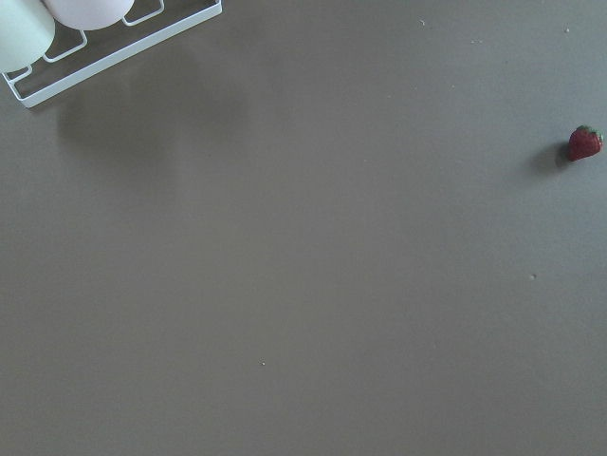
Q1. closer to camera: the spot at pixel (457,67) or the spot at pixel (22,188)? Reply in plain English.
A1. Between the spot at pixel (457,67) and the spot at pixel (22,188), the one more in the foreground is the spot at pixel (22,188).

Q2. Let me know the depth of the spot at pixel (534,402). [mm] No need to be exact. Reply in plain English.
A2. The distance between the camera and the spot at pixel (534,402) comes out to 411mm.

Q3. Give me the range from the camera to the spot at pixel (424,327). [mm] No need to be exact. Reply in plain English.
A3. The z-distance from the camera to the spot at pixel (424,327) is 420mm.

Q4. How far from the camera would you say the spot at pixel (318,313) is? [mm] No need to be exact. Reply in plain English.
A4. The image puts the spot at pixel (318,313) at a depth of 415mm.

